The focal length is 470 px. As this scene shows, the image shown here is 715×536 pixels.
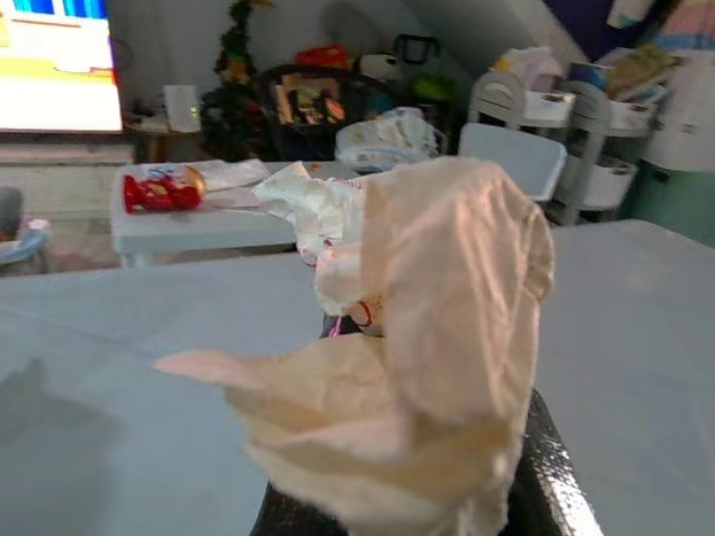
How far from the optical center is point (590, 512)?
0.067 meters

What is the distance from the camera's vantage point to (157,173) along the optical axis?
1.129 metres

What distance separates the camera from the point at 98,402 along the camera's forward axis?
235mm

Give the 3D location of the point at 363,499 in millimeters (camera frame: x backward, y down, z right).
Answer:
(-66, 33, 1)

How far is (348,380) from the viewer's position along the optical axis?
0.076 m

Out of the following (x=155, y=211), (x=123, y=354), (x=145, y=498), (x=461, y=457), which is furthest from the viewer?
(x=155, y=211)

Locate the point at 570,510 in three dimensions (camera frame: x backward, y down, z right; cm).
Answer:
(-6.7, 3.4, 3.0)

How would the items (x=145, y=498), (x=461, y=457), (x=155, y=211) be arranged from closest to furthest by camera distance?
1. (x=461, y=457)
2. (x=145, y=498)
3. (x=155, y=211)

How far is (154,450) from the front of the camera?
214mm

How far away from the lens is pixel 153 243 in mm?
1005

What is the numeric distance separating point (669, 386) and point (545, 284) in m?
0.302

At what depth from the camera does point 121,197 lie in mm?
1162

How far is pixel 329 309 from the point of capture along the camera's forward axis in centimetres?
8.6

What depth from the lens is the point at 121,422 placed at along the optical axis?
8.88 inches

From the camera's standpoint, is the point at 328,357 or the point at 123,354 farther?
the point at 123,354

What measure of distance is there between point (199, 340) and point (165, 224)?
845mm

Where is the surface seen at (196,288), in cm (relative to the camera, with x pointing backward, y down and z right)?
(-33.7, 1.5, -11.7)

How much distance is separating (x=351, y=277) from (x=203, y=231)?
3.375ft

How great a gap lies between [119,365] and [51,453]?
60 millimetres

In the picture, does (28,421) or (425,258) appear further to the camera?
(28,421)

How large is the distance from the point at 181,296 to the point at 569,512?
0.992 feet

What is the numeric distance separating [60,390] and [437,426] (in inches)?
9.55
